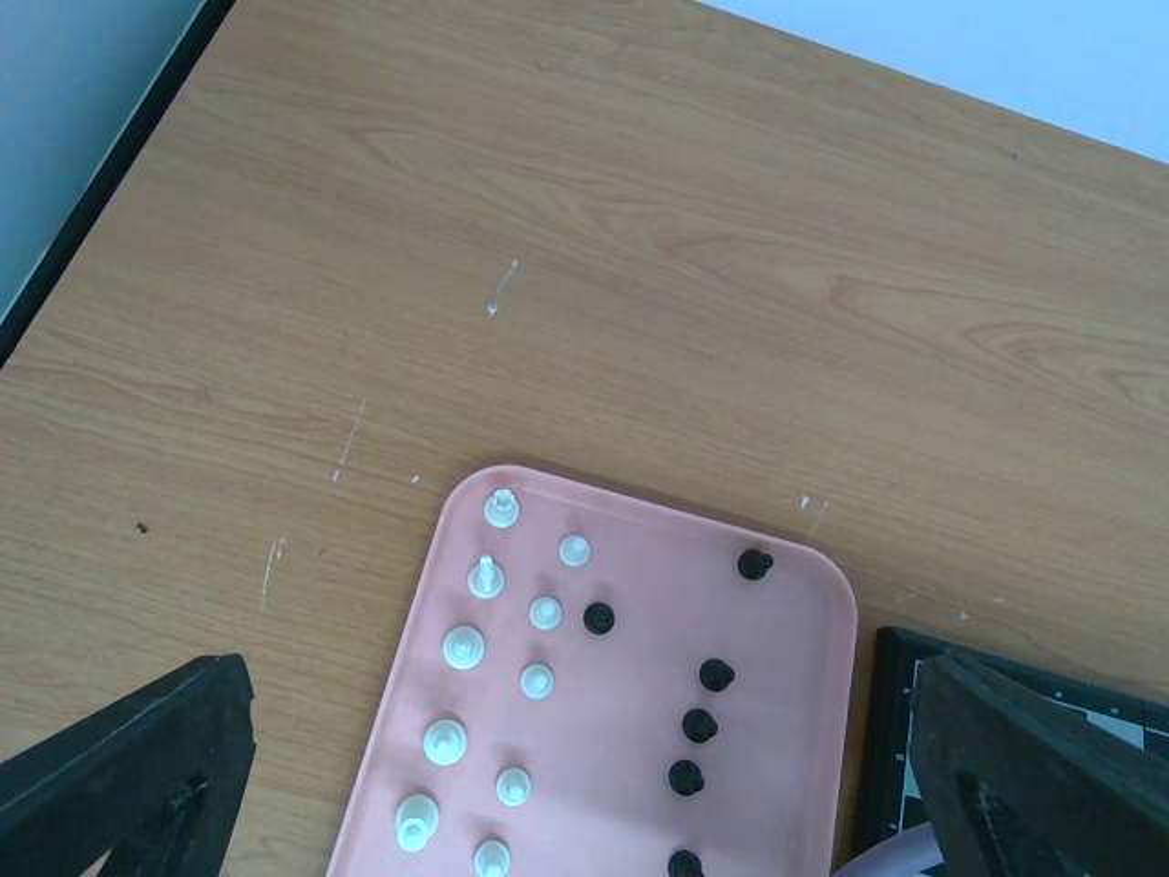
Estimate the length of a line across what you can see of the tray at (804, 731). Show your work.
Real size ≈ 22.4 cm
Edges: (392, 667), (847, 721)
Apparent size = √((847 − 392)² + (721 − 667)²) = 458 px
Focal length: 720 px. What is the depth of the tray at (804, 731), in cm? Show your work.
Distance from the camera = focal length × real size ÷ apparent size = 720 × 22.4 ÷ 458 = 35.2 cm
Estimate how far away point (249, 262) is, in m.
0.395
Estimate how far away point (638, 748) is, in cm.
34.2
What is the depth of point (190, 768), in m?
0.081
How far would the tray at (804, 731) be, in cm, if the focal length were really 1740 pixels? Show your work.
Distance from the camera = focal length × real size ÷ apparent size = 1740 × 22.4 ÷ 458 = 85.1 cm
